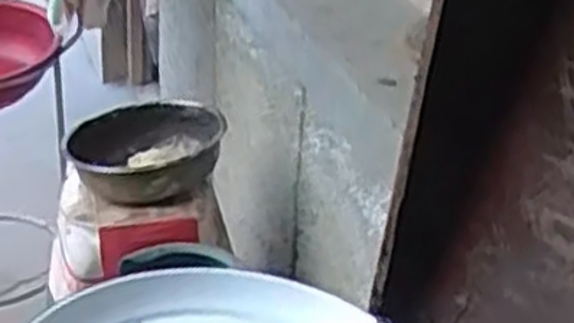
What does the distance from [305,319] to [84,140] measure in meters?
0.727

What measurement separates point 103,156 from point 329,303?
686 millimetres

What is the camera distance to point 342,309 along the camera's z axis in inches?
31.77

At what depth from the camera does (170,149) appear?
1.447 m

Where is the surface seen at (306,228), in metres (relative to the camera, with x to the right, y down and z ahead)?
(0.025, 0.092, 1.420)

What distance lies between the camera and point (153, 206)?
135.0 cm

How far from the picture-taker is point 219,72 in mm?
1795

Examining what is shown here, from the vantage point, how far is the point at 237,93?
1.663 meters

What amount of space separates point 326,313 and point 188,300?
0.108 meters

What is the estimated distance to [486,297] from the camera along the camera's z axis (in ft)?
2.698

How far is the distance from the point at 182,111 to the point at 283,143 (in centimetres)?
15.4

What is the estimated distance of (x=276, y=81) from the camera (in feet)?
4.861

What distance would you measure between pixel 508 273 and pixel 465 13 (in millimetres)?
199

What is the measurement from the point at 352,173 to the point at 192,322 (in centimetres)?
49.9

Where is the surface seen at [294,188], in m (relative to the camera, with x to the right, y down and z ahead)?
(0.009, 0.037, 1.450)

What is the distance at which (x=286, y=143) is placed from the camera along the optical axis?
148.0cm

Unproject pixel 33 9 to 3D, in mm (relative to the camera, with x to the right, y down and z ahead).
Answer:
(-504, -304, 1954)

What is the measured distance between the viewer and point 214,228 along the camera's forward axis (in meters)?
1.446
